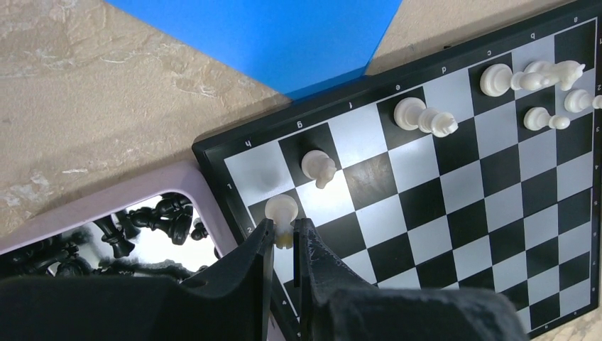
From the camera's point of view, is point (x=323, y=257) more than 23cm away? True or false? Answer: false
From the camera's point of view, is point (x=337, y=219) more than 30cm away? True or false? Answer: false
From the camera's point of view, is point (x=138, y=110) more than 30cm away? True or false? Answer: false
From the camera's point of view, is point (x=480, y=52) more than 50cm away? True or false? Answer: false
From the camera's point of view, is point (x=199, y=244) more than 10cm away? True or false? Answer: true
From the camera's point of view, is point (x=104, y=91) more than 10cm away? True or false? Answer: true
